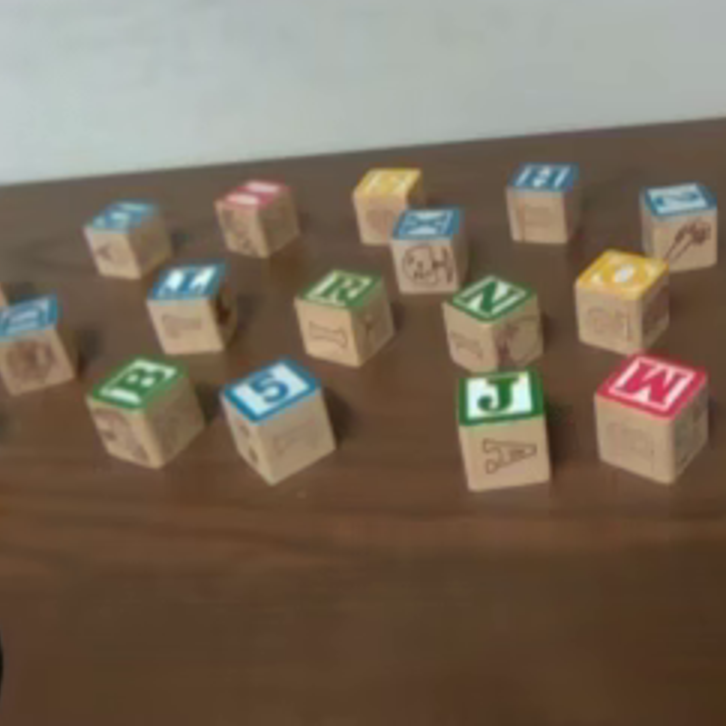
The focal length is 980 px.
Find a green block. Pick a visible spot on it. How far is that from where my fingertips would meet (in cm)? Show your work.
Where the fingertips would meet: pixel (465, 646), depth ≈ 9.5 cm
Green block: pixel (499, 397), depth ≈ 34.1 cm
Forward = object depth - fingertip depth = 34.1 - 9.5 = 24.6 cm
Right of the fingertips ≈ 1.1 cm
Down from the fingertips ≈ 0.3 cm
Straight-line distance = √(forward² + right² + down²) = √(24.6² + 1.1² + 0.3²) = 24.6 cm
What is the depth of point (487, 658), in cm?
28.7
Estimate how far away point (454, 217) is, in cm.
46.2
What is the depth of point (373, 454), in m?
0.373
